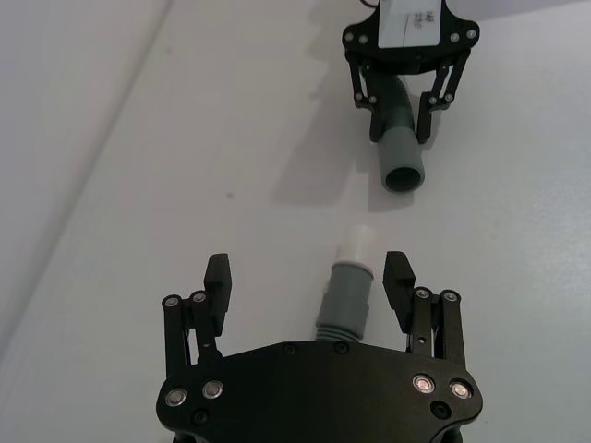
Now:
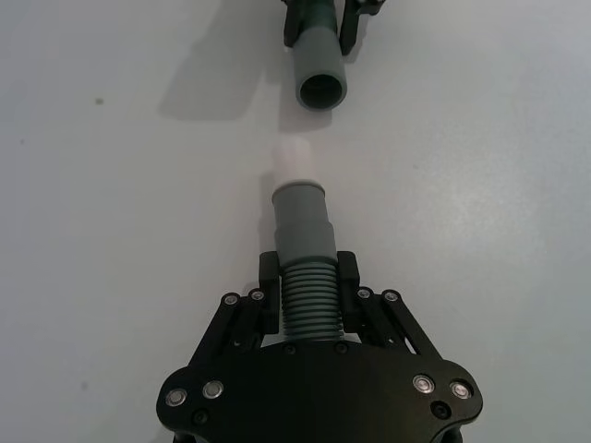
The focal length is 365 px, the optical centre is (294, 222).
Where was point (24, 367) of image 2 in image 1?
hidden
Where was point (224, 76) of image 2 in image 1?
[323, 168]
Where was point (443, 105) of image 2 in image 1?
[518, 178]
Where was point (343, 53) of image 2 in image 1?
[421, 143]
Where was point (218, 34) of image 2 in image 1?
[316, 134]
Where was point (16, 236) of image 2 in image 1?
hidden
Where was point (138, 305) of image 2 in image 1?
hidden
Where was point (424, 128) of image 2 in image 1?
[499, 201]
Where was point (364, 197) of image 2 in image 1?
[444, 266]
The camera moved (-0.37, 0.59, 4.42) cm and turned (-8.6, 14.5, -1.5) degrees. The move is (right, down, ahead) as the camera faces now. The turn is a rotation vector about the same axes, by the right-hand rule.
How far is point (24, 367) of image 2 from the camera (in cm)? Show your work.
Same point in image 1: hidden, so can't triangulate
Estimated depth: about 12.4 cm
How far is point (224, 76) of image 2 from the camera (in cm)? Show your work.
Same point in image 1: (323, 168)
Lens distortion: small
Without the rotation = (323, 168) rotated by (8.6, -14.5, 1.5) degrees = (231, 109)
Parallax in y = 109 - 76 = 33 px
Pixels from centre = 109 - 222 = -113 px
Depth = (focal length * move down - pixels from centre * move ahead) / parallax = (365 * 0.59 - (-113) * 4.42) / 33 = (215.35 - (-499.46)) / 33 = 714.81 / 33 = 21.7 cm
